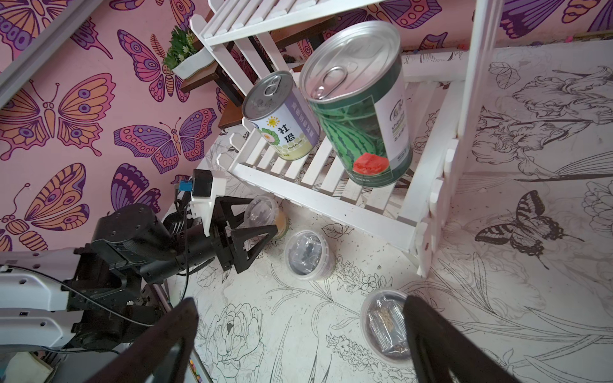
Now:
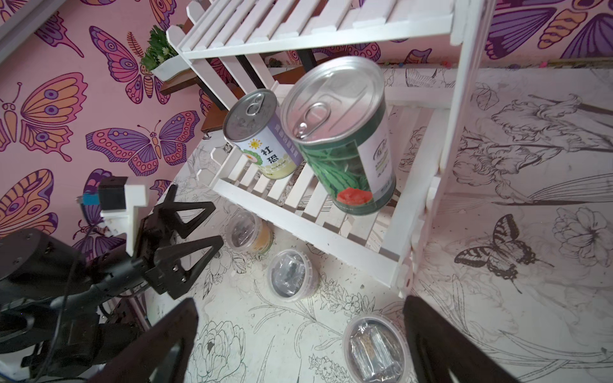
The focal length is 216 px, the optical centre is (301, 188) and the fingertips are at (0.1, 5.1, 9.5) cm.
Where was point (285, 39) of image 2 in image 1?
[303, 10]
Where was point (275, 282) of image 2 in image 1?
[292, 262]
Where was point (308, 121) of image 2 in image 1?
[325, 84]
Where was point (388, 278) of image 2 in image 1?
[406, 242]
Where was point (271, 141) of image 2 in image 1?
[288, 119]
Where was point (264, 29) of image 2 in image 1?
[282, 5]
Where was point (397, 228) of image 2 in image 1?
[414, 196]
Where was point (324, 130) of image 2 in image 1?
[342, 89]
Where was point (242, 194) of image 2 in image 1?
[260, 175]
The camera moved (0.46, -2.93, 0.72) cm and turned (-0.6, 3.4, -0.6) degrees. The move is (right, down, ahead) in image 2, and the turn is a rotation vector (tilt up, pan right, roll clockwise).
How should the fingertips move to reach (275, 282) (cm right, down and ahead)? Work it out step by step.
Same point in image 1: (292, 262)
Lens distortion: small
With the camera's turn undone = (292, 262) rotated by (0.6, -3.4, 0.6) degrees = (278, 260)
Parallax in y = 260 - 282 = -22 px
Pixels from centre = 260 - 188 = 72 px
Depth = (focal length × move down - pixels from centre × move ahead) / parallax = (216 × (-2.93) - 72 × 0.72) / (-22) = (-632.88 - 51.84) / (-22) = -684.72 / (-22) = 31.1 cm
Right of the camera ≈ -3.7 cm
Down from the camera ≈ 12.7 cm
From the fingertips = (right, down, depth) - fingertips = (-3.7, 12.7, 31.1) - (0.1, 5.1, 9.5) = (-3.8, 7.6, 21.6) cm
Would closing now pinch that exact spot? no
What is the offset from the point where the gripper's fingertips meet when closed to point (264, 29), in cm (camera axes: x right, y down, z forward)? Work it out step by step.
Same point in image 1: (282, 5)
Lens distortion: small
With the camera's turn undone = (282, 5) rotated by (0.6, -3.4, 0.6) degrees = (271, 0)
Parallax in y = 0 - 29 = -29 px
Pixels from centre = 0 - 188 = -188 px
Depth = (focal length × move down - pixels from centre × move ahead) / parallax = (216 × (-2.93) - (-188) × 0.72) / (-29) = (-632.88 - (-135.36)) / (-29) = -497.52 / (-29) = 17.2 cm
Right of the camera ≈ -2.9 cm
Down from the camera ≈ -11.8 cm
From the fingertips = (right, down, depth) - fingertips = (-2.9, -11.8, 17.2) - (0.1, 5.1, 9.5) = (-3.0, -16.9, 7.7) cm
Would closing now pinch that exact spot? no
